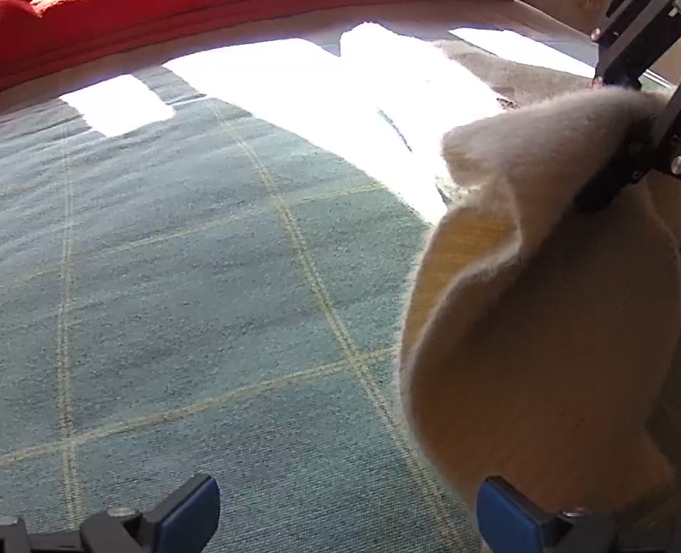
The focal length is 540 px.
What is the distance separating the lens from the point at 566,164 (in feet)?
0.586

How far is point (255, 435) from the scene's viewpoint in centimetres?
24.7

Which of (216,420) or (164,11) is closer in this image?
(216,420)

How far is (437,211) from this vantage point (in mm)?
389

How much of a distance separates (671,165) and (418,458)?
0.559 ft

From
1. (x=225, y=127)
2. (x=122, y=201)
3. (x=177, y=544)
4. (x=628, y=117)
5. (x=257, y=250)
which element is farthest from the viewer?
(x=225, y=127)

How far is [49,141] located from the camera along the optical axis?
0.502 meters

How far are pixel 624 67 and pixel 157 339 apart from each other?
279 mm

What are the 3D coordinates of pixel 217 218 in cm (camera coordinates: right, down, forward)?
(-8.8, -4.3, 37.9)

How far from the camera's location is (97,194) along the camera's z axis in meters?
0.414

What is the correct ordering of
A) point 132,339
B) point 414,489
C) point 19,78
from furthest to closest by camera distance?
point 19,78 → point 132,339 → point 414,489

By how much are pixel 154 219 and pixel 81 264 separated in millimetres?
65

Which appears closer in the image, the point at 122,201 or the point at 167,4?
the point at 122,201

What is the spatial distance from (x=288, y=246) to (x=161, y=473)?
17.4 cm

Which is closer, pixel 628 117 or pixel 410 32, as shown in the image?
pixel 628 117

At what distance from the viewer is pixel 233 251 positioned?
353 millimetres

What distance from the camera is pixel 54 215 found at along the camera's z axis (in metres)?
0.394

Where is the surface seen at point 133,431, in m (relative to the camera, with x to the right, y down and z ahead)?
(-0.103, 0.074, 0.245)

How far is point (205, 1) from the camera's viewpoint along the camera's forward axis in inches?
28.96

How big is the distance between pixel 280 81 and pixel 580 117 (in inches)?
17.84

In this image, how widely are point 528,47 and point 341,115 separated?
16.91 inches

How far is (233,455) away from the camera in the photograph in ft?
0.783

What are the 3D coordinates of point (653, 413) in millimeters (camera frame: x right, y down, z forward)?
(179, 72, 262)
